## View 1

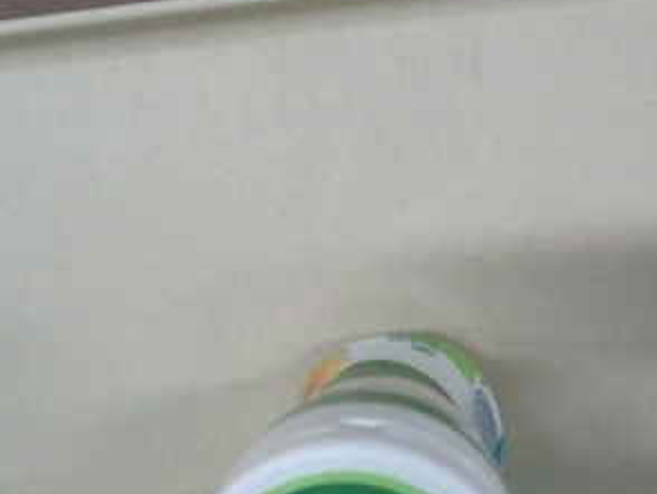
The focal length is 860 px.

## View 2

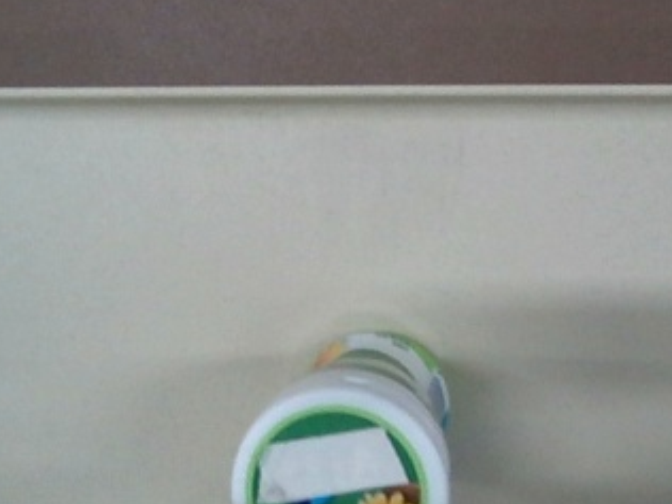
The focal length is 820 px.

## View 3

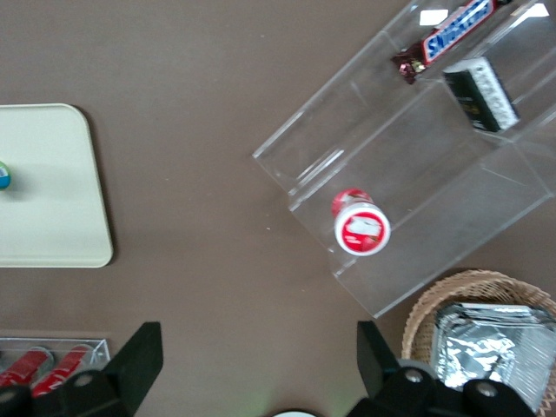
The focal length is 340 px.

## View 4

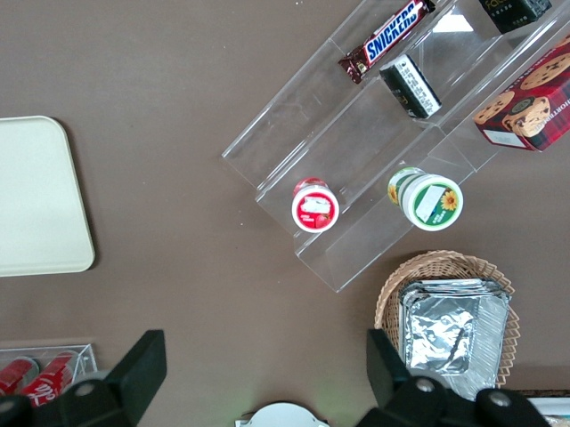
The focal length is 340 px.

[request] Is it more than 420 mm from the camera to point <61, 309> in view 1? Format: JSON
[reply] {"result": false}
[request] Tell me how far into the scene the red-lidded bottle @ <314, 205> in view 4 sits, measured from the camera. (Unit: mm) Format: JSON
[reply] {"result_mm": 399}
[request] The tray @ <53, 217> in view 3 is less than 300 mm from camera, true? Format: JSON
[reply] {"result": false}
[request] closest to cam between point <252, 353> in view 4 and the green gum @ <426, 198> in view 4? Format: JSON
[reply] {"result": "green gum @ <426, 198> in view 4"}
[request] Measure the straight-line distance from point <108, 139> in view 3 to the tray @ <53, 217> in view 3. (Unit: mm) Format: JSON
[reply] {"result_mm": 172}
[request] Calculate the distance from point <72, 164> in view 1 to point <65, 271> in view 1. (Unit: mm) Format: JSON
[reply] {"result_mm": 28}
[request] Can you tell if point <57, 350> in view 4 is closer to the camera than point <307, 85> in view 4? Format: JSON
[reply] {"result": false}
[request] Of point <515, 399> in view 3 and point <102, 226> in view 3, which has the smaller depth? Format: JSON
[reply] {"result": "point <515, 399> in view 3"}
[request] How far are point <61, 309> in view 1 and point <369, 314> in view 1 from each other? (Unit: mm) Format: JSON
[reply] {"result_mm": 80}
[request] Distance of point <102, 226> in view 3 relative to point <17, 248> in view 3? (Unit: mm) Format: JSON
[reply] {"result_mm": 165}
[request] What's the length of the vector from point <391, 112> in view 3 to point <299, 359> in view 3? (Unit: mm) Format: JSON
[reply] {"result_mm": 451}
